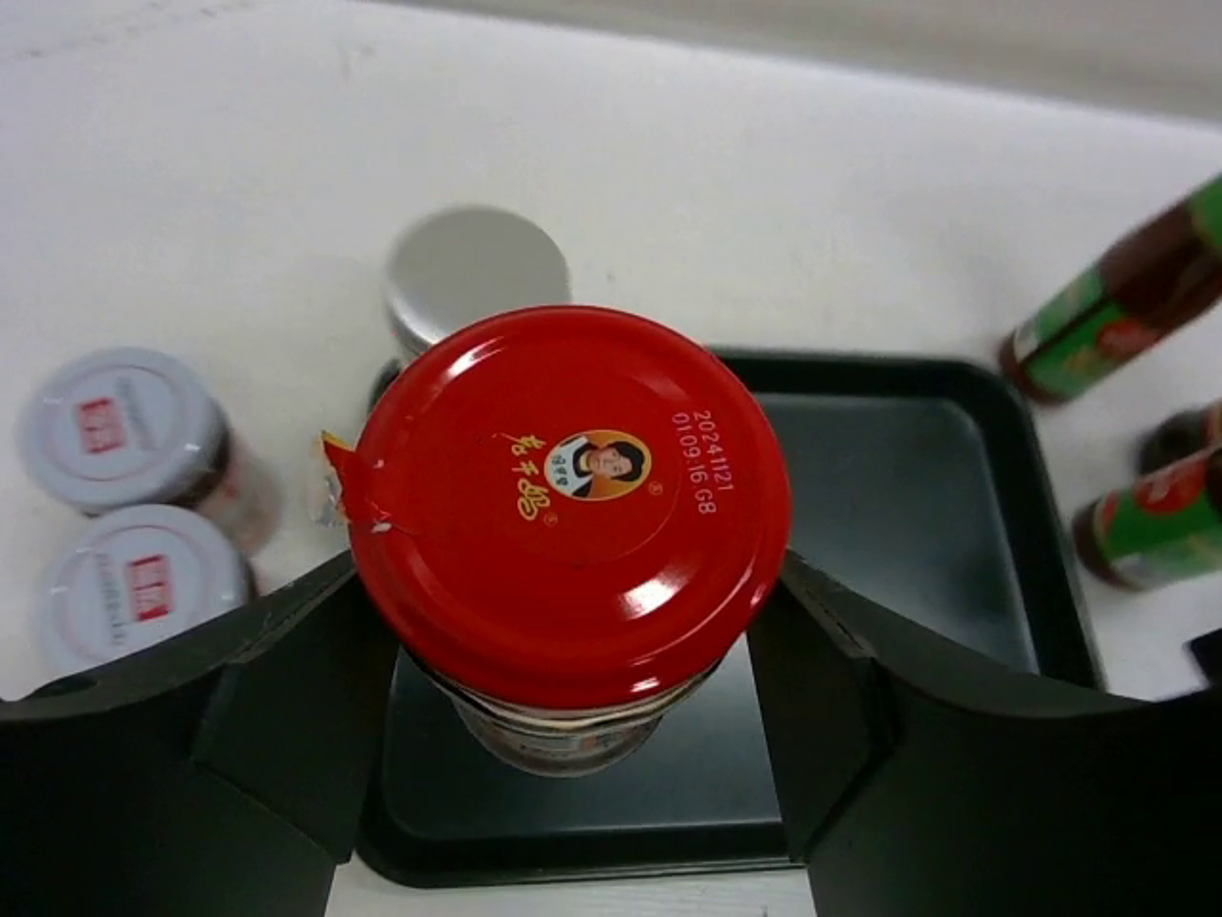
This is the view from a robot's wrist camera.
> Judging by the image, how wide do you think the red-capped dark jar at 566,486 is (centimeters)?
6.6
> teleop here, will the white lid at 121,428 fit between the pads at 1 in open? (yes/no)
no
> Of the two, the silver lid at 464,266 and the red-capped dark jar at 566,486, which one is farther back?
silver lid
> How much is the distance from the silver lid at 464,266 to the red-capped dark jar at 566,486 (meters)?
0.144
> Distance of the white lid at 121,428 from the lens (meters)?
0.256
